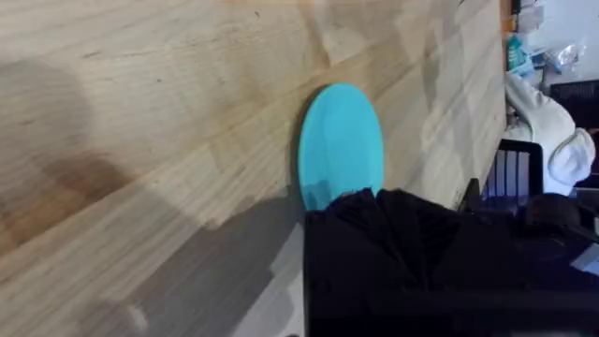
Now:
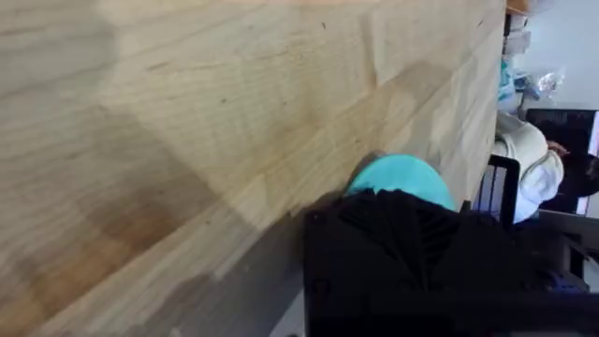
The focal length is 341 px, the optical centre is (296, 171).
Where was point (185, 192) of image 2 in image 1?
[131, 155]
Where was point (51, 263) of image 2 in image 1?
[16, 203]
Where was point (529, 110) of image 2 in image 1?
[552, 86]
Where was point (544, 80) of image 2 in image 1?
[564, 54]
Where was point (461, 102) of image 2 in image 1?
[449, 79]
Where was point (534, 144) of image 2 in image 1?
[560, 119]
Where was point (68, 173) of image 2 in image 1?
[23, 136]
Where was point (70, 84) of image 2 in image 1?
[18, 70]
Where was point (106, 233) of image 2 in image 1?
[61, 183]
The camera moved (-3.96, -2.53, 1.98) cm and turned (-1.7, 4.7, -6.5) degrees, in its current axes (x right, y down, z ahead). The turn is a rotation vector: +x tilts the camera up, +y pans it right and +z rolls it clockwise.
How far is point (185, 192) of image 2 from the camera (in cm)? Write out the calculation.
In image 1: (131, 155)
Lens distortion: small
Without the rotation = (131, 155) rotated by (1.7, -4.7, 6.5) degrees = (98, 123)
Shift in x = 98 − 185 = -87 px
Pixels from centre = 98 − 296 = -198 px
Depth = (focal length × move right − pixels from centre × move ahead) ÷ shift = (341 × (-3.96) − (-198) × 1.98) ÷ (-87) = (-1350.36 − (-392.04)) ÷ (-87) = -958.32 ÷ (-87) = 11.0 cm
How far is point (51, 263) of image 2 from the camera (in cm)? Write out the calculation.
In image 1: (16, 203)
Lens distortion: small
Without the rotation = (16, 203) rotated by (1.7, -4.7, 6.5) degrees = (-35, 159)
Shift in y = 159 − 263 = -104 px
Pixels from centre = 159 − 171 = -12 px
Depth = (focal length × move down − pixels from centre × move ahead) ÷ shift = (341 × (-2.53) − (-12) × 1.98) ÷ (-104) = (-862.73 − (-23.76)) ÷ (-104) = -838.97 ÷ (-104) = 8.1 cm
